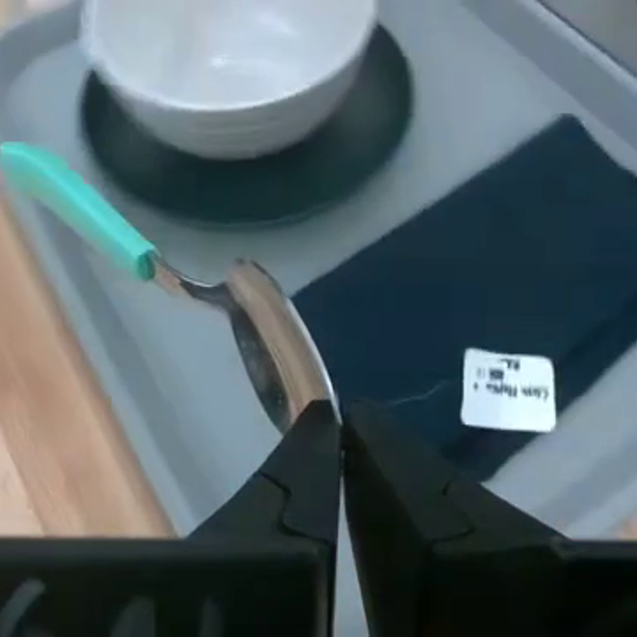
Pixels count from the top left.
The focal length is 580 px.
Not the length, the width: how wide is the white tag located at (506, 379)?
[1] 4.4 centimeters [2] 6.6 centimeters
[1] 4.4 centimeters

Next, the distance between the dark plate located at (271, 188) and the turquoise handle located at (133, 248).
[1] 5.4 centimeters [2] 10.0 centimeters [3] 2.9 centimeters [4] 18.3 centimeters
[4] 18.3 centimeters

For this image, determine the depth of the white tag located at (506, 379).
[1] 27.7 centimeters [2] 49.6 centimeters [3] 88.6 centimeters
[1] 27.7 centimeters

